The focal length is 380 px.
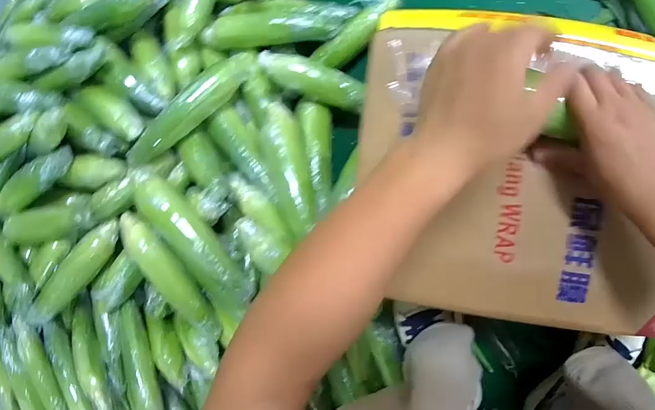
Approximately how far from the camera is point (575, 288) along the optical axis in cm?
32.4

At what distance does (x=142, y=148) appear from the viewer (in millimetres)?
533

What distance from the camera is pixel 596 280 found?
1.033 ft

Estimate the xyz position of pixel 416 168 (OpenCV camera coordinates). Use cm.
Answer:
(6.1, -2.5, 25.6)

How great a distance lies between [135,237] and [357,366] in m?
0.394

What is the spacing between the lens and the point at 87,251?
52.1cm

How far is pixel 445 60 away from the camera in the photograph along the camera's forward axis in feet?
0.838

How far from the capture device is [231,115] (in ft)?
1.928

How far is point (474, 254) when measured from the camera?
0.370 m

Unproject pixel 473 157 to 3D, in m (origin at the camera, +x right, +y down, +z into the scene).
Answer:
(0.099, -0.033, 0.244)

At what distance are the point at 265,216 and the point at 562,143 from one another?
41.2cm

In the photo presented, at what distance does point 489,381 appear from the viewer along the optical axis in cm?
54.9

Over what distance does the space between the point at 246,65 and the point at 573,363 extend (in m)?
0.615

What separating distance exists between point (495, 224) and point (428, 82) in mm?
173

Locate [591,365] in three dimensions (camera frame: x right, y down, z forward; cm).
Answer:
(28.0, 17.5, 31.2)

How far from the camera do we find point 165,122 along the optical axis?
0.533 meters

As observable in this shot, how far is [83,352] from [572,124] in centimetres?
70.4

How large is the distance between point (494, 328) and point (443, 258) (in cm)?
26.3
